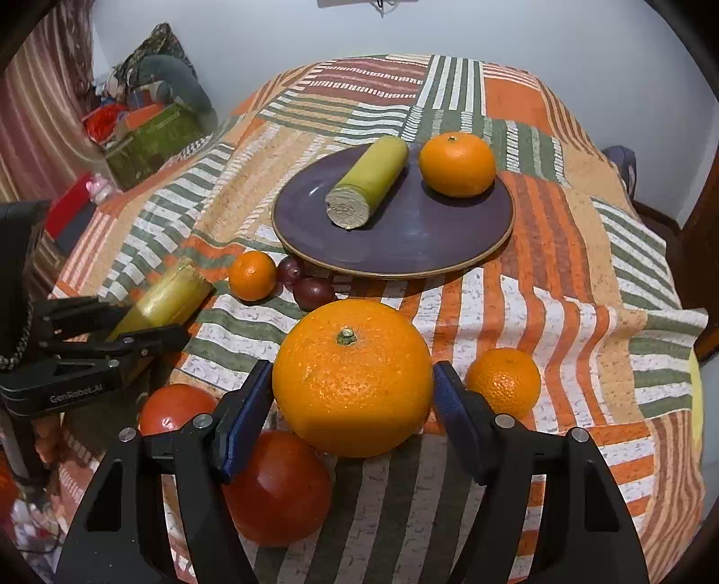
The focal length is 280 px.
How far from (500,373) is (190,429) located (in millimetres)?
118

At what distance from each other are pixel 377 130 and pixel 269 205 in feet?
0.578

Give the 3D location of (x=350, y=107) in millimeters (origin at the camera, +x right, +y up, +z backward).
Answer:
(-3, 273, -330)

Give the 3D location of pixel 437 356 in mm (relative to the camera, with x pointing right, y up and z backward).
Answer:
(44, -30, -136)

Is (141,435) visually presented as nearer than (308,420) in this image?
Yes

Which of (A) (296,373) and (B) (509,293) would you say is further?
(B) (509,293)

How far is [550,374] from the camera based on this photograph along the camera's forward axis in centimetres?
12.4

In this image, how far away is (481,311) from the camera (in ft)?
0.438

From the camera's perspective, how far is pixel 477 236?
0.553 feet

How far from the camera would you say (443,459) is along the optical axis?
0.100m

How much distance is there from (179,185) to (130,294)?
0.173 m

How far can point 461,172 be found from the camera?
7.14 inches

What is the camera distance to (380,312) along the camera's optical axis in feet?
0.351

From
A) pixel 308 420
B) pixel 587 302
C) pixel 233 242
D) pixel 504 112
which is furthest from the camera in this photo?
pixel 504 112

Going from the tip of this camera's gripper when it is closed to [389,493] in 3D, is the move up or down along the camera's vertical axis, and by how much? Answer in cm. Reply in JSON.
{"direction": "down", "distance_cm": 4.6}

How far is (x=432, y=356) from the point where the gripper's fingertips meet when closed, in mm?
42

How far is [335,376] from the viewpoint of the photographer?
0.090 metres

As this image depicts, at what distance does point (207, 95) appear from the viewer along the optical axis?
1.069 meters

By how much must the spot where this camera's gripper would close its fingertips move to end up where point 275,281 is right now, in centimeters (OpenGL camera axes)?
(-5.1, 4.7, -4.8)

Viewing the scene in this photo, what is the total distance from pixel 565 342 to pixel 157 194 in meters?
0.430

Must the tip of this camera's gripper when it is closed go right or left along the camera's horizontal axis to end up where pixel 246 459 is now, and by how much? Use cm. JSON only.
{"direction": "left", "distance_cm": 3.3}

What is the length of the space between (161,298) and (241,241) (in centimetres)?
8.1

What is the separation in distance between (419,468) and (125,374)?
0.505 feet

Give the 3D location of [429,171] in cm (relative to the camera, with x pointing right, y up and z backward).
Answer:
(6.1, 10.0, -19.8)

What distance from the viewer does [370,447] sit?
0.090 m

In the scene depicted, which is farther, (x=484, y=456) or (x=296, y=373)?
(x=296, y=373)

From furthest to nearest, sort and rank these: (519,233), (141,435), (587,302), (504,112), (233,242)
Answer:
(504,112) → (233,242) → (519,233) → (587,302) → (141,435)
